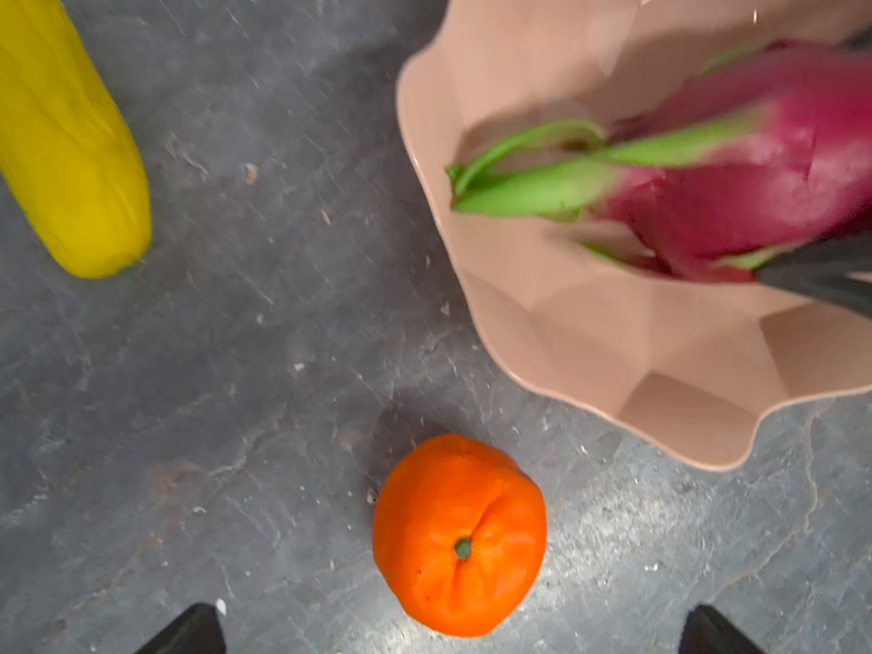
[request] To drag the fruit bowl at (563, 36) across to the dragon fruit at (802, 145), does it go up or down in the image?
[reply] down
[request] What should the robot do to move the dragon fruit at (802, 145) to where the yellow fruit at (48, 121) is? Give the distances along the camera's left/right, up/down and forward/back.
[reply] left 26.3 cm; up 1.4 cm; forward 1.5 cm
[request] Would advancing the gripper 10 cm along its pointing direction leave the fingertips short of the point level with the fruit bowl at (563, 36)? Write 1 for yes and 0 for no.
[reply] 1
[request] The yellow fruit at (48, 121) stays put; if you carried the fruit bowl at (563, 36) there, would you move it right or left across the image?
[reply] left
